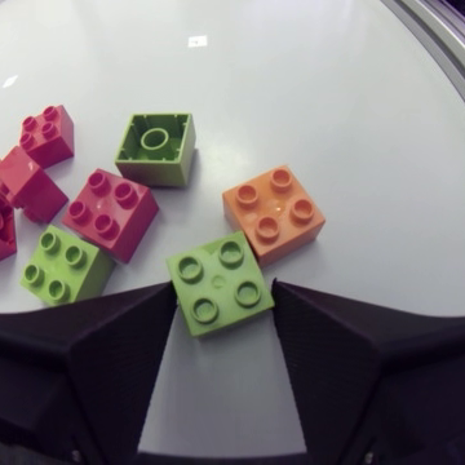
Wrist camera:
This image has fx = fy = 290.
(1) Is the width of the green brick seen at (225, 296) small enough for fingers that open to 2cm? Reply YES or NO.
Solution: NO
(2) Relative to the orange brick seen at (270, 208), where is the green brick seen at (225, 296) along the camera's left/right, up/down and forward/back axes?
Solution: 1.8cm left / 3.3cm down / 1.1cm back
